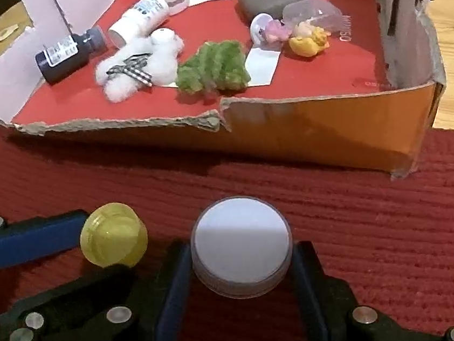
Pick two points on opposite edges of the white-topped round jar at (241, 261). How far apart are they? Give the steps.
Actual size ≈ 4.0 cm
Edges: (241, 196), (241, 299)
Size in pixels = 299 - 196 = 103 px
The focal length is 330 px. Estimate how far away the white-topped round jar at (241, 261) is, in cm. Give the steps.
Distance from the camera = focal length · actual size / size in pixels = 330 · 4.0 / 103 = 12.8 cm
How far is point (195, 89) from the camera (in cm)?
16.8
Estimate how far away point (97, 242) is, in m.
0.133
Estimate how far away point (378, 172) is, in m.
0.140
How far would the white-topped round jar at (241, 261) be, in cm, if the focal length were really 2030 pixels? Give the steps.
Distance from the camera = focal length · actual size / size in pixels = 2030 · 4.0 / 103 = 78.8 cm
